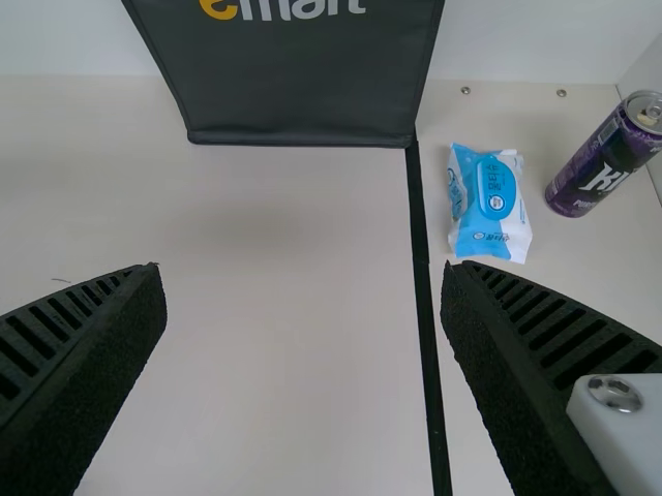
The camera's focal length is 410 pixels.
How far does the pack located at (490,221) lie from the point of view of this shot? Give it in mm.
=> 434 mm
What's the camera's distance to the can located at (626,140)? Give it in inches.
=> 14.9 in
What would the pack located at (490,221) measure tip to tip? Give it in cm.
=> 11.8 cm
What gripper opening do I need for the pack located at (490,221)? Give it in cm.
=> 7.9 cm
